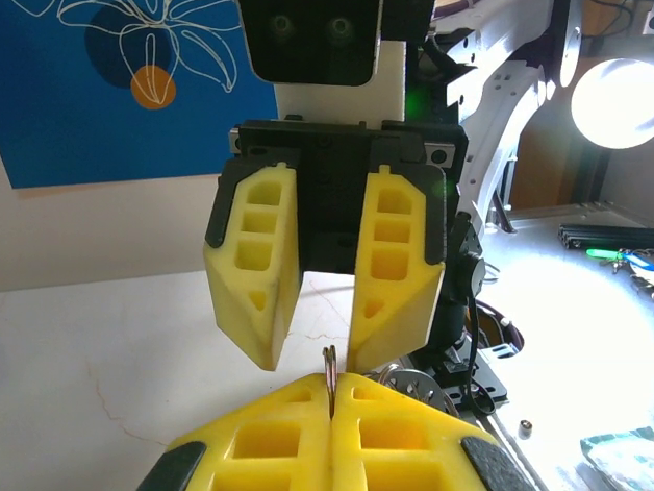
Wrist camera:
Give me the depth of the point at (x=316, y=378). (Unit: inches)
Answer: Somewhere near 3.5 in.
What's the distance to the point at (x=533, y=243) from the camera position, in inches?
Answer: Roughly 26.5 in from the viewpoint.
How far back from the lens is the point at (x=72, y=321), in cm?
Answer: Around 51.2 cm.
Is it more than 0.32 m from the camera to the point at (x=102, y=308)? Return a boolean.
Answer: true
